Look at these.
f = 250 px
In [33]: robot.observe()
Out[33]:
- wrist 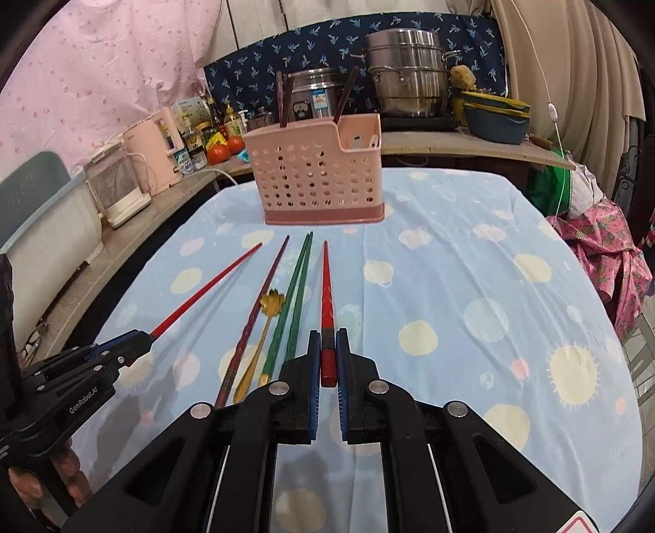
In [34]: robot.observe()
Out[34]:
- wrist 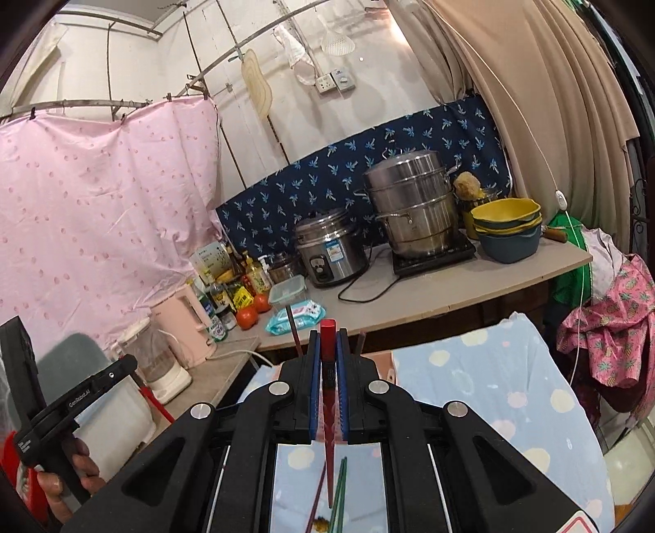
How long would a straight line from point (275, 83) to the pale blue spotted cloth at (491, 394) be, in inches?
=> 58.6 inches
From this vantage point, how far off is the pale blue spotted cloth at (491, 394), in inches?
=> 12.9 inches
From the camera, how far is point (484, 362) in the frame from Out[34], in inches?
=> 15.6 inches
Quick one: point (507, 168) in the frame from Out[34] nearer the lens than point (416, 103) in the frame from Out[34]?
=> Yes
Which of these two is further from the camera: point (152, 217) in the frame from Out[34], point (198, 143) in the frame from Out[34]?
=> Point (198, 143) in the frame from Out[34]
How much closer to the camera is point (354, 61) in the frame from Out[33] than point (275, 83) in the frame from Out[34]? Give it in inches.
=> 8.2 inches
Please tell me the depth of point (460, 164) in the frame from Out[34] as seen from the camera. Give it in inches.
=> 35.6 inches
